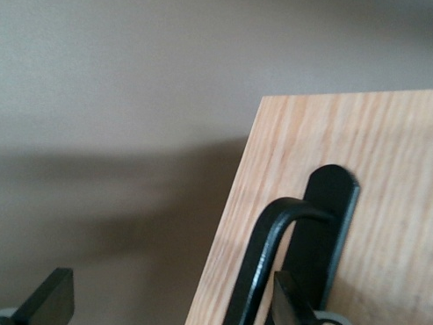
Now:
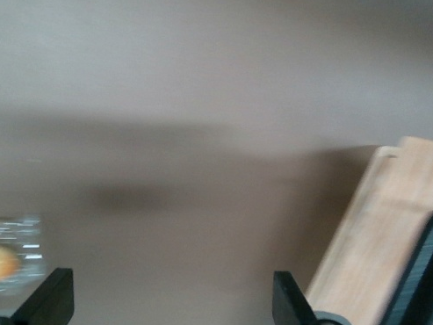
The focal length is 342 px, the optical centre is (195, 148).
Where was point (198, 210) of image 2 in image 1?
[34, 244]
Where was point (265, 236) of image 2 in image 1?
[144, 268]
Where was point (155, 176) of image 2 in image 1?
out of view
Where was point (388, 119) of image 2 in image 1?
hidden
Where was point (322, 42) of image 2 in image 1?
[186, 9]
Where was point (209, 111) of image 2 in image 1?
[29, 104]
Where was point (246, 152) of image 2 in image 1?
[96, 158]
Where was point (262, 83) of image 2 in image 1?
[106, 64]
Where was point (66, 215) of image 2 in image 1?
out of view
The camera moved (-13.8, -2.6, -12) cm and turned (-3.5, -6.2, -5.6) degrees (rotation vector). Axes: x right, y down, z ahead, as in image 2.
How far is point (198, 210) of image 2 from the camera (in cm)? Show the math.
In image 1: (34, 244)
Lens distortion: small
Without the rotation = (34, 244) rotated by (3.5, 6.2, 5.6) degrees = (72, 205)
Disparity in x = 72 - 198 = -126 px
Pixels from centre = 72 - 195 = -123 px
Depth = (focal length * move right - pixels from centre * move ahead) / disparity = (342 * (-13.8) - (-123) * (-12)) / (-126) = (-4719.6 - 1476) / (-126) = -6195.6 / (-126) = 49.2 cm
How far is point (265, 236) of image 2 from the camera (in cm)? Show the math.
In image 1: (144, 268)
Lens distortion: small
Without the rotation = (144, 268) rotated by (3.5, 6.2, 5.6) degrees = (172, 240)
Disparity in x = 172 - 265 = -93 px
Pixels from centre = 172 - 195 = -23 px
Depth = (focal length * move right - pixels from centre * move ahead) / disparity = (342 * (-13.8) - (-23) * (-12)) / (-93) = (-4719.6 - 276) / (-93) = -4995.6 / (-93) = 53.7 cm
